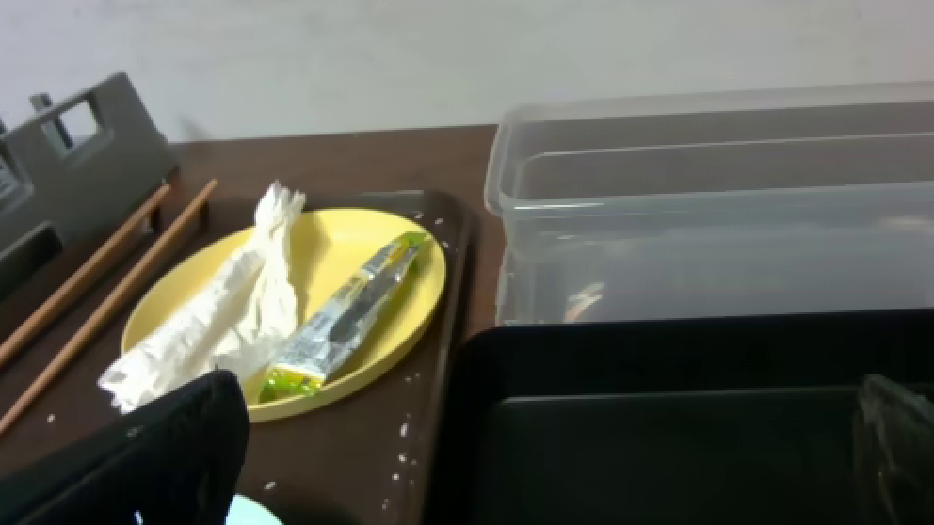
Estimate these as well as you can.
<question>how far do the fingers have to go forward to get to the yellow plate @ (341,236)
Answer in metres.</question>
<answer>0.303 metres.</answer>
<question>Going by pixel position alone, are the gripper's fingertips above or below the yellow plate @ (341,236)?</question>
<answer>Below.</answer>
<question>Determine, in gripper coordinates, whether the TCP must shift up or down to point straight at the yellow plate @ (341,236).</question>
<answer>Down.</answer>
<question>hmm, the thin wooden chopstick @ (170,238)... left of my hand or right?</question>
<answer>Left.</answer>
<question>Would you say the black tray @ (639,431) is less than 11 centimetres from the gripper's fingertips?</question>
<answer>No.</answer>
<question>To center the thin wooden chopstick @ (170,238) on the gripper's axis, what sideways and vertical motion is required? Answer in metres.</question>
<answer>0.268 metres left, 0.133 metres down.</answer>
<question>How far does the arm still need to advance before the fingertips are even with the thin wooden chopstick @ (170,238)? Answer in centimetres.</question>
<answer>31.5 centimetres.</answer>
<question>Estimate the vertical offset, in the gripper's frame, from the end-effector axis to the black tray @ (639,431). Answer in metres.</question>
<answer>0.142 metres down.</answer>
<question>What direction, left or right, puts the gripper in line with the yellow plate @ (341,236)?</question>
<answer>Left.</answer>
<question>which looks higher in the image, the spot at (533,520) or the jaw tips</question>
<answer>The jaw tips.</answer>
